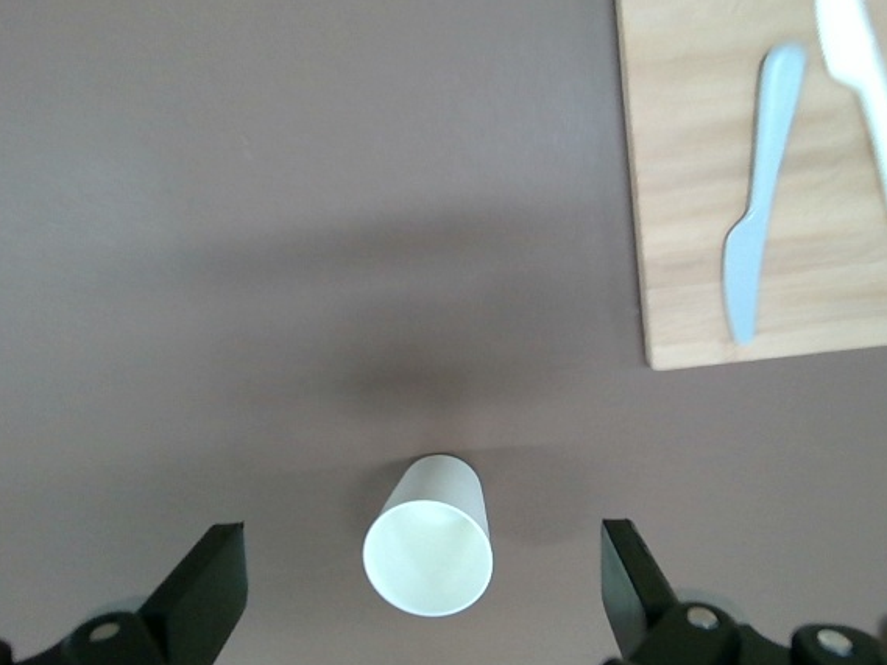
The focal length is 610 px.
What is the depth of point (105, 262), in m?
0.41
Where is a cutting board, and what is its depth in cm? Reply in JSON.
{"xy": [845, 284], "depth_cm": 37.0}
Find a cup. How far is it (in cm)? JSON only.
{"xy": [440, 581], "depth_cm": 37.6}
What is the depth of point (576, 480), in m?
0.42
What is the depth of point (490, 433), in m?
0.42
